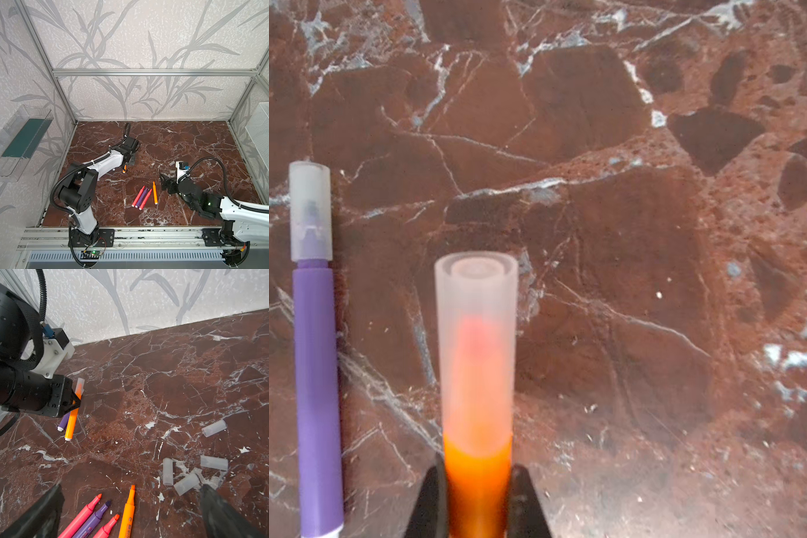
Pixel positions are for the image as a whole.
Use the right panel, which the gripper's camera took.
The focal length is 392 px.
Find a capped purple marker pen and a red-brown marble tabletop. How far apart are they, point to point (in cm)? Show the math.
Capped purple marker pen: at (316, 389), depth ≈ 14.8 cm
Red-brown marble tabletop: at (710, 161), depth ≈ 14.5 cm
Offset across the image ≈ 16.7 cm
Depth offset = 14.8 − 14.5 = 0.3 cm
Total distance = √(offset across the image² + depth offset²) = √(16.7² + 0.3²) = 16.7 cm
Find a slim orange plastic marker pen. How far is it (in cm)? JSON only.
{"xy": [476, 459], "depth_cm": 8.0}
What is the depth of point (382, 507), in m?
0.15
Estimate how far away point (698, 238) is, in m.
0.14
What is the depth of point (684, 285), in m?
0.14
